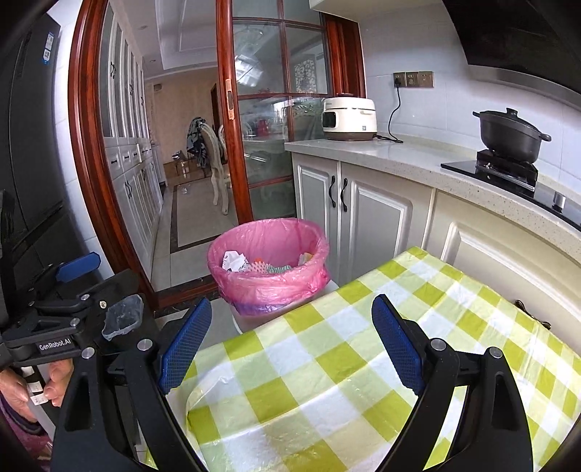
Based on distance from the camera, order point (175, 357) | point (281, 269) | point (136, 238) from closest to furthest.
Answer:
point (175, 357)
point (281, 269)
point (136, 238)

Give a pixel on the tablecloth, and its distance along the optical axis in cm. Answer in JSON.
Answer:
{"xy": [345, 363], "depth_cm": 28.4}

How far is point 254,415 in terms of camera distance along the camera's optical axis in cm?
22.3

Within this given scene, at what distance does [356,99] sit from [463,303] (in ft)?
3.151

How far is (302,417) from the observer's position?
218 millimetres

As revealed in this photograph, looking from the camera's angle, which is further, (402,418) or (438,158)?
(438,158)

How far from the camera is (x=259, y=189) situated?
1256 millimetres

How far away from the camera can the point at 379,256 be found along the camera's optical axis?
0.730m

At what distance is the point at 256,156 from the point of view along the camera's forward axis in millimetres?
1161

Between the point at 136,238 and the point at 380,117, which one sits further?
the point at 136,238

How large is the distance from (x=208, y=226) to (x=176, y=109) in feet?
13.080

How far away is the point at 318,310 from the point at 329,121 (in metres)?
0.925

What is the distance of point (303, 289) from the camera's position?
393mm

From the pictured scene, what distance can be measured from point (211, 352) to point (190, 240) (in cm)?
184.1

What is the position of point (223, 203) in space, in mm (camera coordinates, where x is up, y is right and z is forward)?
(402, -769, 2382)

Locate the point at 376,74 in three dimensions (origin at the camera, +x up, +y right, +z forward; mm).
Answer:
(975, 496, 991)

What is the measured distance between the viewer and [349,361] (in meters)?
0.286

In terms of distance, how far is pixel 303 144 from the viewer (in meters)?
0.915
